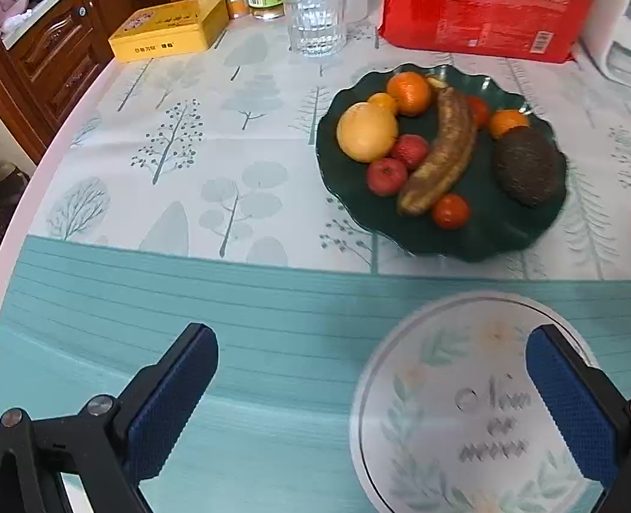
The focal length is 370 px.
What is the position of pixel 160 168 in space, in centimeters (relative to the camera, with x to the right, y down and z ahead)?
(-16.9, -9.0, 36.5)

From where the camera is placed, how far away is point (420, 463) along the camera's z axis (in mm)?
223

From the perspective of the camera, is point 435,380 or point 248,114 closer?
point 435,380

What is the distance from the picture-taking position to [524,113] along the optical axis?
325mm

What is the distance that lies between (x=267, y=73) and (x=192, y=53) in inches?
6.03

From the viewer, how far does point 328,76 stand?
1.340ft

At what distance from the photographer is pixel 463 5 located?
33.9 centimetres

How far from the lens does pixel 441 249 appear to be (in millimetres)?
269

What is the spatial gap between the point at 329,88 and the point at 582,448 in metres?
0.416

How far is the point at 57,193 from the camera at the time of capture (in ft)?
1.222

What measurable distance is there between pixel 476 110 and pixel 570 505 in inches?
14.56

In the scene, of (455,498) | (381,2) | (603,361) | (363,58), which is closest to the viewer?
(455,498)

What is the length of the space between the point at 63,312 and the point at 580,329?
0.470 m

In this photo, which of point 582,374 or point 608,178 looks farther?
point 608,178

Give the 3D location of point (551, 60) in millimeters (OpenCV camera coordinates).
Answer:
(334, -280, 395)

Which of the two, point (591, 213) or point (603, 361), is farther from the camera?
point (591, 213)

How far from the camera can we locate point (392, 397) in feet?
0.810

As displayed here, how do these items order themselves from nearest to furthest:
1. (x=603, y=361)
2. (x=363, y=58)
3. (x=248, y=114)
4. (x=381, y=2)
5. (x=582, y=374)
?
(x=582, y=374), (x=603, y=361), (x=248, y=114), (x=363, y=58), (x=381, y=2)

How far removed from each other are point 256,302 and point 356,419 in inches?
4.59

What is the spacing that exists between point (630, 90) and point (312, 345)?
58.3 centimetres

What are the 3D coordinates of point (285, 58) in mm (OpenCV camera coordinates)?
(-47, -257, 436)

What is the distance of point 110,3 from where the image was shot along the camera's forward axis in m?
1.181

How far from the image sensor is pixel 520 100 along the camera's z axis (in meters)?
0.330
